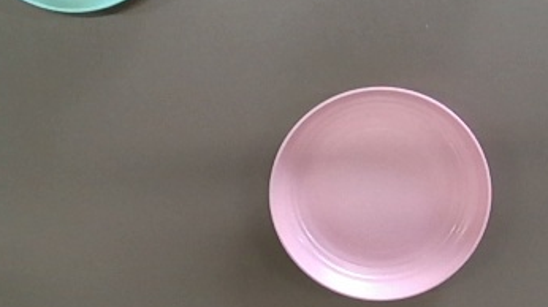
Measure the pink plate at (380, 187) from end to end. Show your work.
True span ≈ 19.8 cm
Edge pixels: (270, 193), (490, 193)
Span in pixels = 490 - 270 = 220 px
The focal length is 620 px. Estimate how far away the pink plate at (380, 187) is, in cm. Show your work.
Distance from the camera = focal length × true span / span in pixels = 620 × 19.8 / 220 = 55.8 cm
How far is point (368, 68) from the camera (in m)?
0.553
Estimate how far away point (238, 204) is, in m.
0.577
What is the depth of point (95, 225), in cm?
58.3
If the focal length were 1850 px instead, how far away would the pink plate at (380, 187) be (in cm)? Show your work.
Distance from the camera = focal length × true span / span in pixels = 1850 × 19.8 / 220 = 166.5 cm
